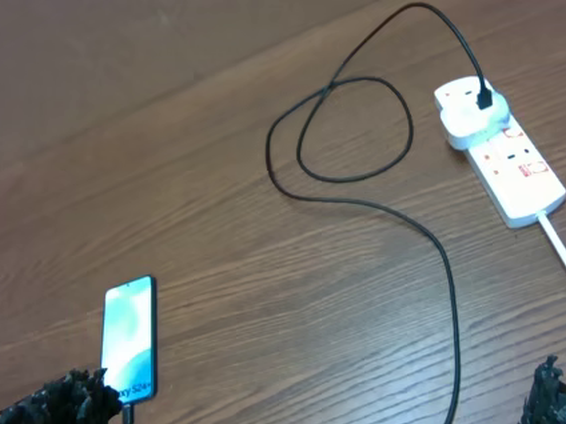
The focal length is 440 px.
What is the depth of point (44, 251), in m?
0.666
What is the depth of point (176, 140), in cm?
68.8
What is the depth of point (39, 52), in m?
0.657
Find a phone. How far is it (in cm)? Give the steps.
Pixel: (130, 299)
Edges: (128, 282), (128, 403)
Span in the image = 403 − 282 = 121 px
Physical span ≈ 15.5 cm
Depth = focal length × physical span ÷ span in the image = 440 × 15.5 ÷ 121 = 56.4 cm
